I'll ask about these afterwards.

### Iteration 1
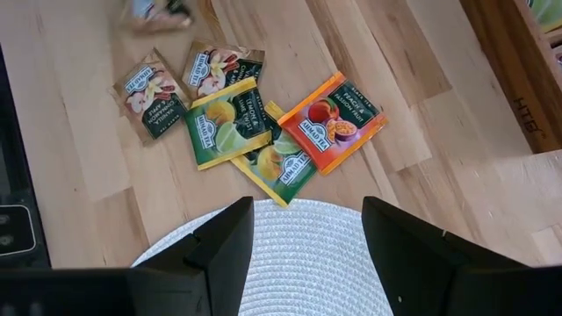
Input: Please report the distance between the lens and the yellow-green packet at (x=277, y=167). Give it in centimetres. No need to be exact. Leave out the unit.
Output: 25

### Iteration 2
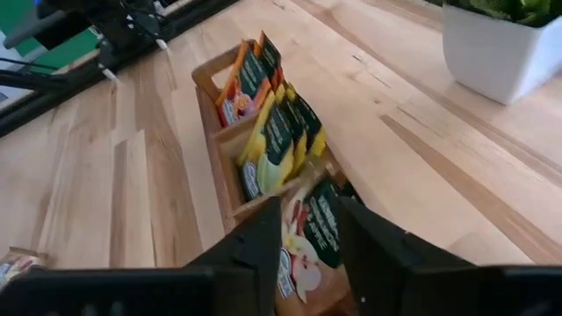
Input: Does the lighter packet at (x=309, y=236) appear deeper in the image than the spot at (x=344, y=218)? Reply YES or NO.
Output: YES
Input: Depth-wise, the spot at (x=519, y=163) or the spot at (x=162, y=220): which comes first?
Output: spot at (x=519, y=163)
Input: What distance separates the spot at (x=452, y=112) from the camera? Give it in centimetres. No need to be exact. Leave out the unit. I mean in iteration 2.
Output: 22

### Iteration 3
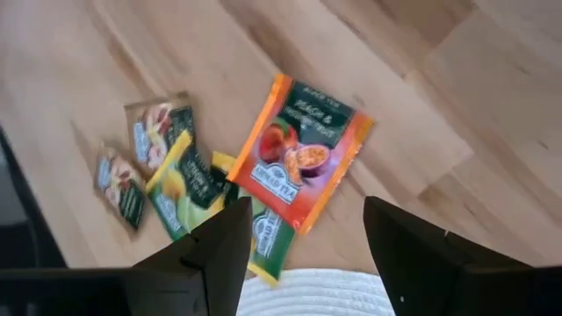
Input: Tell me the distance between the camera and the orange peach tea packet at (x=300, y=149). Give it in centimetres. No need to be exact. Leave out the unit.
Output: 17
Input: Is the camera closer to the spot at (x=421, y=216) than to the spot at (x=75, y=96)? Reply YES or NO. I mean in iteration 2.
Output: YES
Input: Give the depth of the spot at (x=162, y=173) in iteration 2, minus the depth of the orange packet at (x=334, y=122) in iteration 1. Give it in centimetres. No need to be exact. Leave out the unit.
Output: 4

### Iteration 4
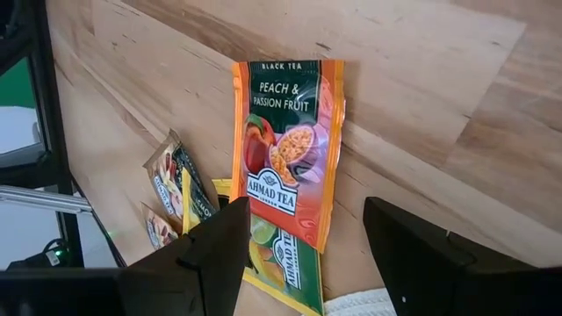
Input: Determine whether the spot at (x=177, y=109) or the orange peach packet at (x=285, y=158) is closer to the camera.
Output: orange peach packet at (x=285, y=158)
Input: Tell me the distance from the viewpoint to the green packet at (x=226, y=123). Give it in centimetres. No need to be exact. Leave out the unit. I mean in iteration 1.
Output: 26
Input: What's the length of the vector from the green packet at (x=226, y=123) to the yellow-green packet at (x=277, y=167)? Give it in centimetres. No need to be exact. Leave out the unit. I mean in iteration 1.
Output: 6
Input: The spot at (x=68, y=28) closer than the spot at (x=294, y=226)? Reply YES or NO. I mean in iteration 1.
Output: NO
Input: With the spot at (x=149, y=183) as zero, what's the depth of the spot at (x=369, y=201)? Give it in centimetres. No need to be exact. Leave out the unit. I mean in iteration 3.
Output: -13
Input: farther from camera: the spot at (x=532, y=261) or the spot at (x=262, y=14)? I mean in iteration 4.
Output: spot at (x=262, y=14)
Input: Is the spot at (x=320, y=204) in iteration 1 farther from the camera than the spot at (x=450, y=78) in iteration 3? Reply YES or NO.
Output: YES
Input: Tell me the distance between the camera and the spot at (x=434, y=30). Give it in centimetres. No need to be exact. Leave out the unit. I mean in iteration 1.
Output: 27
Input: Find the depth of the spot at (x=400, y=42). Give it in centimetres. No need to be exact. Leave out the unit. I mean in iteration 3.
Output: 14
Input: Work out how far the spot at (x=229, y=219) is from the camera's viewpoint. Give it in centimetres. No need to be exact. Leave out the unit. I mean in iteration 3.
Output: 8
